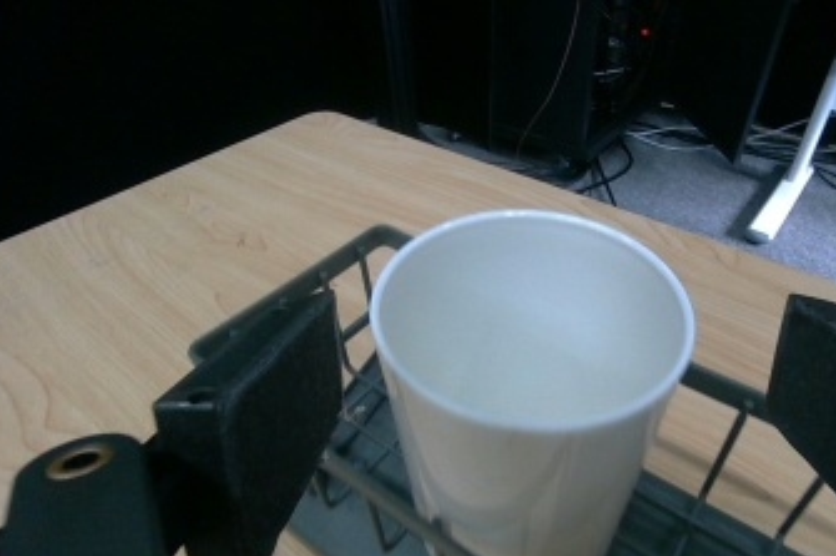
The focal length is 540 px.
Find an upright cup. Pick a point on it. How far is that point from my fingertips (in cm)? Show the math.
Where the fingertips would meet: pixel (543, 330), depth: about 11.2 cm
Upright cup: pixel (535, 375), depth: about 17.4 cm
Forward = object depth - fingertip depth = 17.4 - 11.2 = 6.2 cm
Right of the fingertips: about 0.2 cm
Down from the fingertips: about 1.8 cm
Straight-line distance = sqrt(forward^2 + right^2 + down^2) = sqrt(6.2^2 + 0.2^2 + 1.8^2) = 6.5 cm
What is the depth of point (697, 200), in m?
1.586
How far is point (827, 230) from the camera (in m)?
1.481
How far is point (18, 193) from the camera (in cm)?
84.3
